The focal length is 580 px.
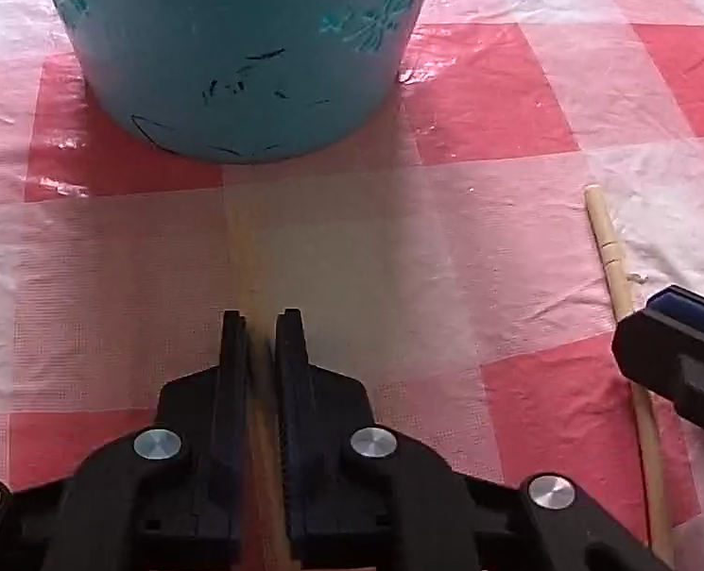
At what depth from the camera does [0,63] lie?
0.500ft

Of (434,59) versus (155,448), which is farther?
(434,59)

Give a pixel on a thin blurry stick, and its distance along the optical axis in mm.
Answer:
(250, 248), 143 mm

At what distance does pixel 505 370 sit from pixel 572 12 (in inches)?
5.75

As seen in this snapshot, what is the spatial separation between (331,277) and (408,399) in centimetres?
3.6

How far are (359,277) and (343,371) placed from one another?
2.4 centimetres

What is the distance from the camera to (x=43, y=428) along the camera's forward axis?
0.116m

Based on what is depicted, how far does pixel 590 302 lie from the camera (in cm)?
15.0

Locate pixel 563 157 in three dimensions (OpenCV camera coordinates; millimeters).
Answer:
(67, -37, 169)

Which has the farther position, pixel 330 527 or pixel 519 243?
pixel 519 243

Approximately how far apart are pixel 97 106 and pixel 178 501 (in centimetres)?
12.3

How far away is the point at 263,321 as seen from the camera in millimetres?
135

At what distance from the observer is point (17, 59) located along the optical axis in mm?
154

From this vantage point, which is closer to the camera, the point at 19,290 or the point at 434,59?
the point at 19,290

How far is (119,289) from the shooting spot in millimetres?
132

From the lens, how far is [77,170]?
14.3 centimetres

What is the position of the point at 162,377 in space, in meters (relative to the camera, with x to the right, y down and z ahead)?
(-0.042, 0.022, 0.126)

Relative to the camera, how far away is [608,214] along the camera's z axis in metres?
0.163
